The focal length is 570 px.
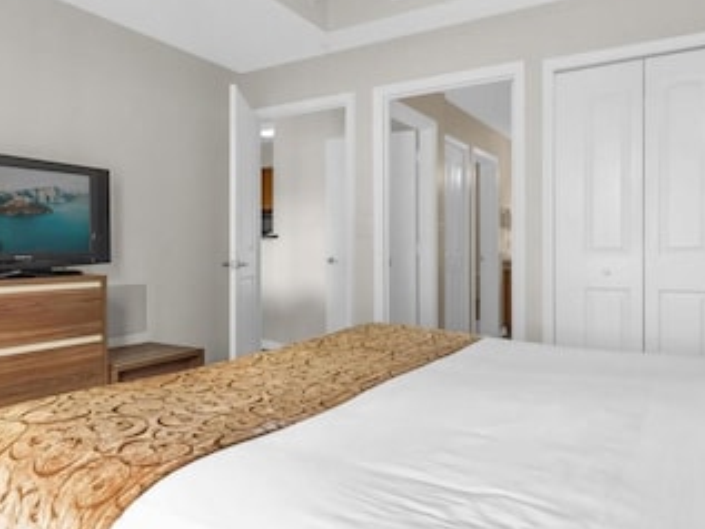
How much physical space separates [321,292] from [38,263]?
108 inches

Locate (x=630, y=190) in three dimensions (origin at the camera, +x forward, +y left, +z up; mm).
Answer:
(3216, -1554, 422)

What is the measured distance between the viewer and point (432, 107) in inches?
208

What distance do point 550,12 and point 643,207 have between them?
4.22ft

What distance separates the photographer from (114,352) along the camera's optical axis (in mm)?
3359

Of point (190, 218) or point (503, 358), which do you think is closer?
point (503, 358)

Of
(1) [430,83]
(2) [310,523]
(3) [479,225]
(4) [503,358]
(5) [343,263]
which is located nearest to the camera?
(2) [310,523]

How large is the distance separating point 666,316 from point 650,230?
0.48 metres

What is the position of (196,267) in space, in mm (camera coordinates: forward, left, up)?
(4138, 1153, -20)

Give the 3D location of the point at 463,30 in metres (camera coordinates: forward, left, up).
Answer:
(3.66, -0.71, 1.52)

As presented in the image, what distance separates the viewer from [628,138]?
322cm

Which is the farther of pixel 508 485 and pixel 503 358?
pixel 503 358

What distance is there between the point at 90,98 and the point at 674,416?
3.41m

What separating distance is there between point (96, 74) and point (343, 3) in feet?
5.34

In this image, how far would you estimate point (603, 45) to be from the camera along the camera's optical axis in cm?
323

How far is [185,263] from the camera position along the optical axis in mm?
4039

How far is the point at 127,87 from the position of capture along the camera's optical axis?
11.9 ft

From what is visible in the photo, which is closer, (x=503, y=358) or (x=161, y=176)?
(x=503, y=358)

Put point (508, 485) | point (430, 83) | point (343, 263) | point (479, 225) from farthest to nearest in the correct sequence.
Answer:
point (479, 225) → point (343, 263) → point (430, 83) → point (508, 485)

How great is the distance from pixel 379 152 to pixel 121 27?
1867 millimetres

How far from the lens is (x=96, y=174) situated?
10.5 feet

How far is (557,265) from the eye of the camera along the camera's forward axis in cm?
340

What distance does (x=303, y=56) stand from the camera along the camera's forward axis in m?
4.24
